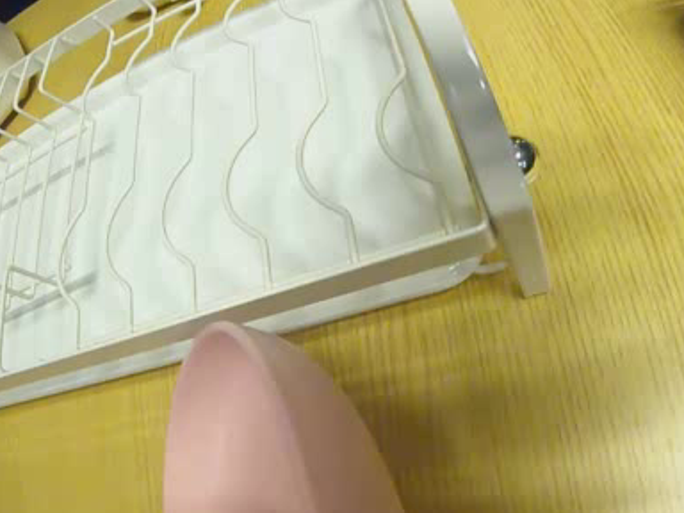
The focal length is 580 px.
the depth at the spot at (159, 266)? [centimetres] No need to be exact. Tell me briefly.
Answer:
About 30 centimeters.
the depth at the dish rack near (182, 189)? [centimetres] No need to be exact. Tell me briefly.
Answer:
About 31 centimeters.
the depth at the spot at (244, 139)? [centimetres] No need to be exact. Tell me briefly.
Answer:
About 31 centimeters.
